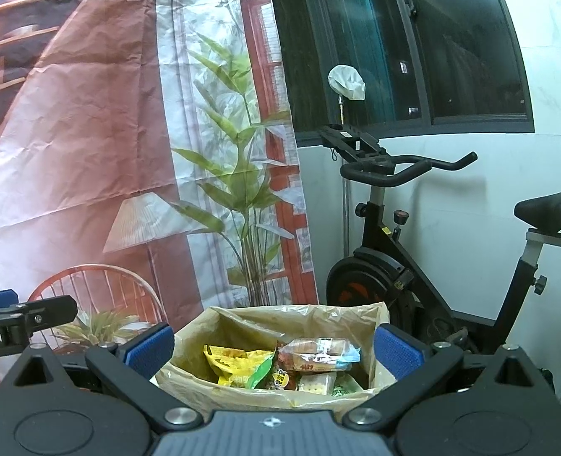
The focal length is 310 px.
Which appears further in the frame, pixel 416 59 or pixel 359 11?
pixel 359 11

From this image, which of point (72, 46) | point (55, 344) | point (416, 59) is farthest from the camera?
point (416, 59)

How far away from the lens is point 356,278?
1.20m

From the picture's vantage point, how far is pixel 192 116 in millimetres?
764

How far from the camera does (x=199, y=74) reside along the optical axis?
75.9cm

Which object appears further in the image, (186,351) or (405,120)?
(405,120)

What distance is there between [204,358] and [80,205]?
0.46m

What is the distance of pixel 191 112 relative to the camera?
2.497 ft

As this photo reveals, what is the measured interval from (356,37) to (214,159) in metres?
1.23

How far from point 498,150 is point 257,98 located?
83.2 centimetres

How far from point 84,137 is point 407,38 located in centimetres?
133.0

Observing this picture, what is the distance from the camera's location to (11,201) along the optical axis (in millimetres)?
521

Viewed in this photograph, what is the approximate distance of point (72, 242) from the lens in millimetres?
622

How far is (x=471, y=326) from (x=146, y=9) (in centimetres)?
133.5

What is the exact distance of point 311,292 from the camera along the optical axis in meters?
1.03

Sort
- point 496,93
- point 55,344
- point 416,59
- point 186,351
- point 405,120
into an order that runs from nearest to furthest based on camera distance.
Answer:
point 186,351
point 55,344
point 496,93
point 416,59
point 405,120

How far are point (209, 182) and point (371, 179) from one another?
43.2 centimetres

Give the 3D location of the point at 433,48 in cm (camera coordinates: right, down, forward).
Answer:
(66.0, -78.3, 107.3)

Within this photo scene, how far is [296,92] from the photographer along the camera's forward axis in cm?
150.8

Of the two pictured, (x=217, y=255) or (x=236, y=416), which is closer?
(x=236, y=416)

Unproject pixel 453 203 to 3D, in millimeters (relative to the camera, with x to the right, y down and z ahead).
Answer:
(674, -102, 1088)

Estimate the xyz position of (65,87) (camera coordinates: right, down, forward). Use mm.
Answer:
(-503, -344, 559)

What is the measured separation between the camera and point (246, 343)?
52.8 centimetres
